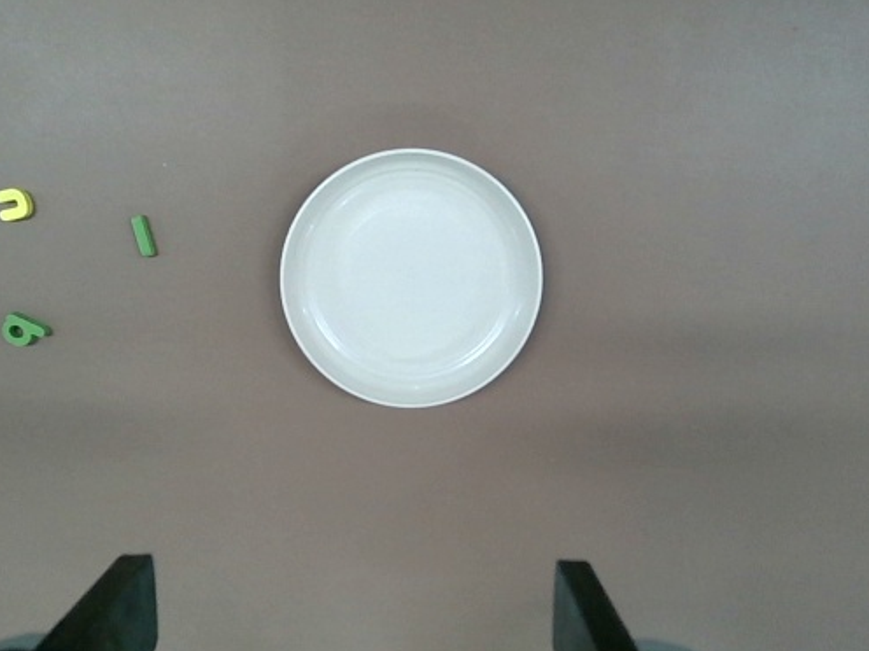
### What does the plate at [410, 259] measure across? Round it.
approx. 8 in

